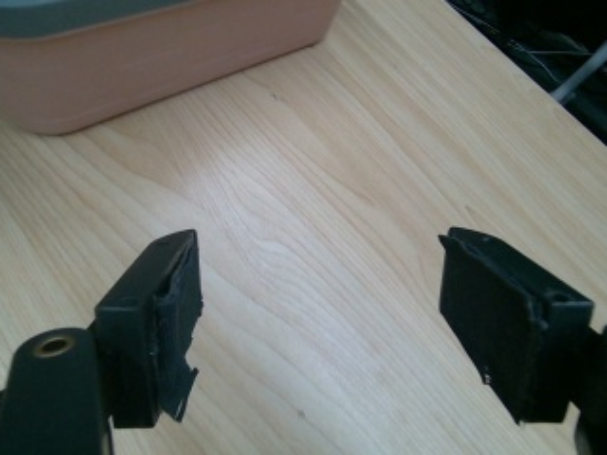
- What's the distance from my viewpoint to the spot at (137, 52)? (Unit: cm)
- 21.6 cm.
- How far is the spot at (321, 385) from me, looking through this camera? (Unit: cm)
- Looks like 21.1 cm.
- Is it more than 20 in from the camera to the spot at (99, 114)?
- Nope.
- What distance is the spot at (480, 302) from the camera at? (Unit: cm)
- Approximately 8.4 cm.
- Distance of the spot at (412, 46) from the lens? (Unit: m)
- About 0.369 m from the camera.
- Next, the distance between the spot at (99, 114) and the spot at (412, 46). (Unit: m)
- Roughly 0.271 m in a straight line.
